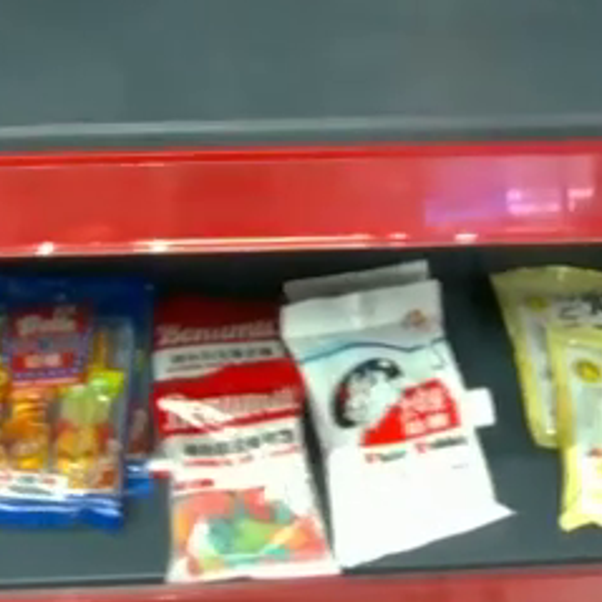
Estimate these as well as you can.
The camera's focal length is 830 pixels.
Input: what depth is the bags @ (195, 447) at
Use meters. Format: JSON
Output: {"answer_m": 0.632}
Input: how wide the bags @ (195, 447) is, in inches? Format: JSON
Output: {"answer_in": 4.5}
